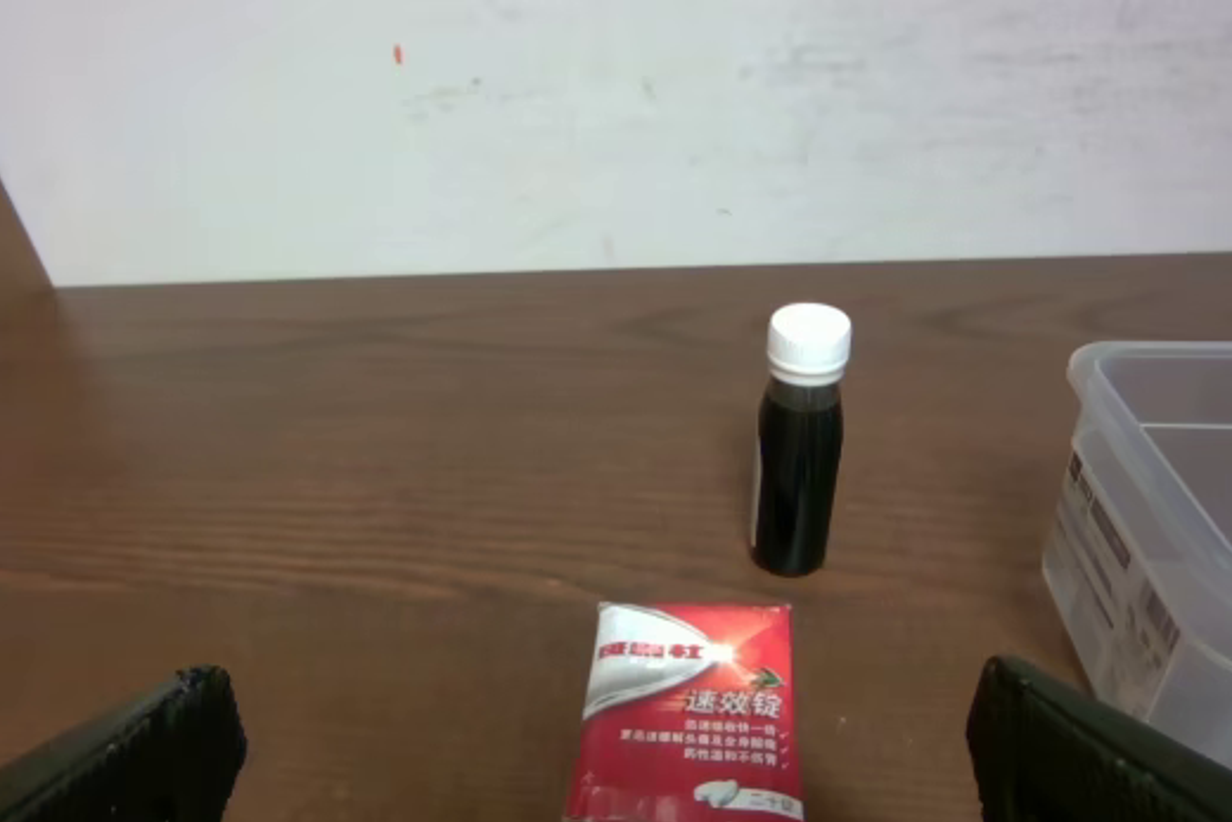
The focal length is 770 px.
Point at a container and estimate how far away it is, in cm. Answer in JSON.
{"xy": [1192, 541], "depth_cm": 19.8}
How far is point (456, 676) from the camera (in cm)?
30.2
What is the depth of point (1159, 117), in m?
0.51
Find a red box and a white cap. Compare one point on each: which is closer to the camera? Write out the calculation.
Red box: at (688, 768), depth: about 22.1 cm
White cap: at (809, 328), depth: about 28.1 cm
Compare the depths: 22.1 < 28.1
Closer: red box
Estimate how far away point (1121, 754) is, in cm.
6.9
